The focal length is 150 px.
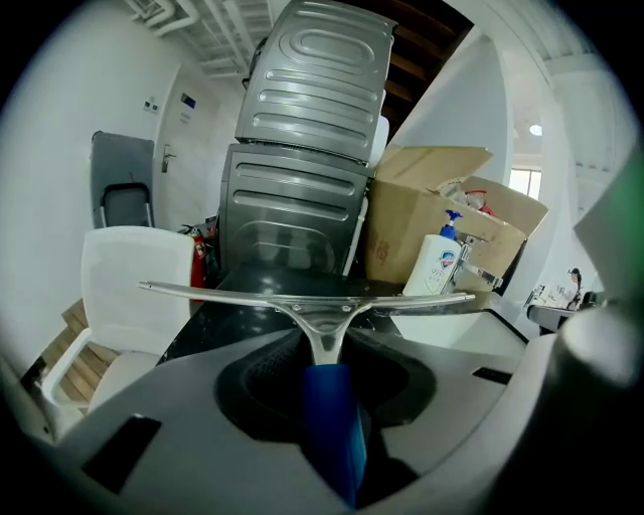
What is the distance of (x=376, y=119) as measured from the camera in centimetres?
42.8

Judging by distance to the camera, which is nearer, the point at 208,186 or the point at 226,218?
the point at 226,218

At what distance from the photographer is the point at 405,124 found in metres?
1.365

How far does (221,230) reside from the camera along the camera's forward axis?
0.518 m

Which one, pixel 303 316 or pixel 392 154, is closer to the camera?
pixel 303 316

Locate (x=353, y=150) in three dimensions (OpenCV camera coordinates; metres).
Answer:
(0.109, -0.373, 0.464)

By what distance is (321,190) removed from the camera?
1.653 feet

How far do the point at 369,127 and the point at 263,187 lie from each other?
1.449 feet

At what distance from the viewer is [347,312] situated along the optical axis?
11.5 centimetres

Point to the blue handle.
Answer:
(331,427)

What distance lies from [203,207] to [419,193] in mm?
3015

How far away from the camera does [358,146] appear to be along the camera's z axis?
46.0 cm

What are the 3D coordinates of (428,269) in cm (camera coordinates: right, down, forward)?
(21.1, 2.6, 26.8)

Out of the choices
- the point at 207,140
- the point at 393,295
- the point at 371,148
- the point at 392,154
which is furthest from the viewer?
the point at 207,140

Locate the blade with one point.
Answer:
(301, 299)

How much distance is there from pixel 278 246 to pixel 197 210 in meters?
2.487

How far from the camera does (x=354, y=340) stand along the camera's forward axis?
8.5 centimetres

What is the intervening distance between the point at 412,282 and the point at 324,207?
1.238ft

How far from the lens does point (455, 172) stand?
0.963ft
